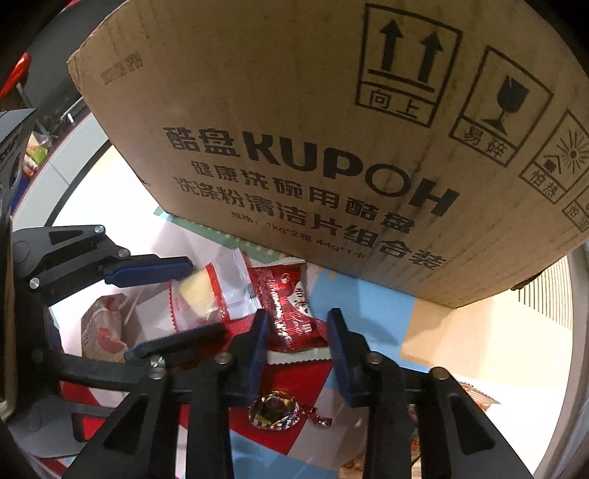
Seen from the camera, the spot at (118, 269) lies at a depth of 9.7 centimetres.
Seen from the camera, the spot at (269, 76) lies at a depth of 4.0 centimetres.
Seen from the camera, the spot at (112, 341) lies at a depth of 9.7 centimetres.
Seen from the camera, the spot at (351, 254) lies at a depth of 10.9 centimetres.
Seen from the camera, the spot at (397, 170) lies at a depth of 5.2 centimetres.
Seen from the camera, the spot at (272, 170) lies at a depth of 7.2 centimetres.
